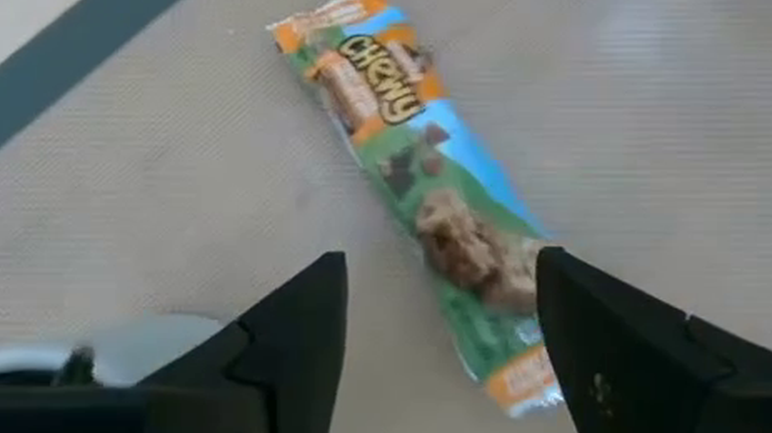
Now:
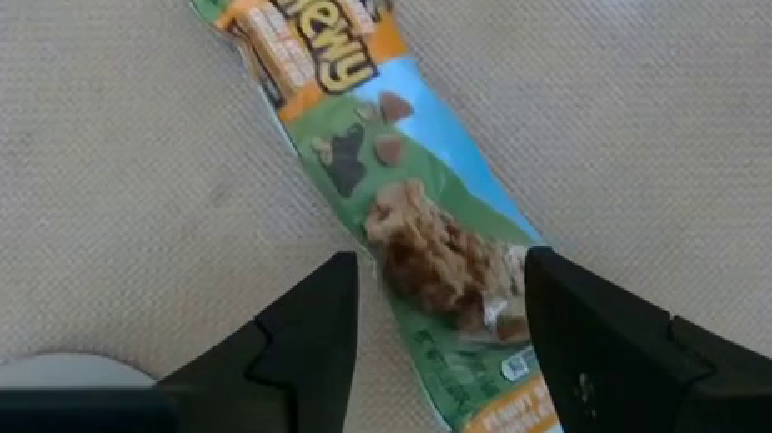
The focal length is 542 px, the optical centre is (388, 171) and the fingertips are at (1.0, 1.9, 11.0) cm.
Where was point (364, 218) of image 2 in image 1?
[414, 215]
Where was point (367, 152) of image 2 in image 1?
[416, 167]
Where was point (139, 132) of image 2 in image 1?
[243, 153]
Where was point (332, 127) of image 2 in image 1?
[390, 148]
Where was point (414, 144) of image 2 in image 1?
[451, 161]
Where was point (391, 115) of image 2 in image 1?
[433, 140]
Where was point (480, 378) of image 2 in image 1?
[501, 340]
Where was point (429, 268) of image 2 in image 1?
[462, 253]
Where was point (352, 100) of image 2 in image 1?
[405, 129]
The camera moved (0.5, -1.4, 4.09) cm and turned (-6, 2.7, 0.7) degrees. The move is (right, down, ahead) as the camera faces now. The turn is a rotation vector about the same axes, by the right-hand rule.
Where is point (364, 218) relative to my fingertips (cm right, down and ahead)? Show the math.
Same point in image 1: (414, 215)
Lens distortion: small
With the camera's turn undone = (414, 215) rotated by (6, -2.7, -0.7) degrees = (389, 158)
Disparity in y = 158 − 218 = -60 px
Pixels from centre = 158 − 171 = -13 px
Depth = (focal length × move down − pixels from centre × move ahead) ÷ disparity = (542 × (-1.4) − (-13) × 4.09) ÷ (-60) = (-758.8 − (-53.17)) ÷ (-60) = -705.63 ÷ (-60) = 11.8 cm
Right of the camera = (x − centre x) × depth ÷ focal length = (364 − 388) × 11.8 ÷ 542 = -0.5 cm
Down from the camera = (y − centre y) × depth ÷ focal length = (218 − 171) × 11.8 ÷ 542 = 1.0 cm
Offset = (right, down, depth) − fingertips = (-0.5, 1.0, 11.8) − (1.0, 1.9, 11.0) = (-1.5, -0.9, 0.8) cm
Would the fingertips close on that exact spot? maybe
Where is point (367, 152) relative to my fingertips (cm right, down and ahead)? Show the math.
Same point in image 1: (416, 167)
Lens distortion: small
With the camera's turn undone = (416, 167) rotated by (6, -2.7, -0.7) degrees = (390, 110)
Disparity in y = 110 − 152 = -42 px
Pixels from centre = 110 − 171 = -61 px
Depth = (focal length × move down − pixels from centre × move ahead) ÷ disparity = (542 × (-1.4) − (-61) × 4.09) ÷ (-42) = (-758.8 − (-249.49)) ÷ (-42) = -509.31 ÷ (-42) = 12.1 cm
Right of the camera = (x − centre x) × depth ÷ focal length = (367 − 388) × 12.1 ÷ 542 = -0.5 cm
Down from the camera = (y − centre y) × depth ÷ focal length = (152 − 171) × 12.1 ÷ 542 = -0.4 cm
Offset = (right, down, depth) − fingertips = (-0.5, -0.4, 12.1) − (1.0, 1.9, 11.0) = (-1.5, -2.3, 1.1) cm
Would the fingertips close on that exact spot? no
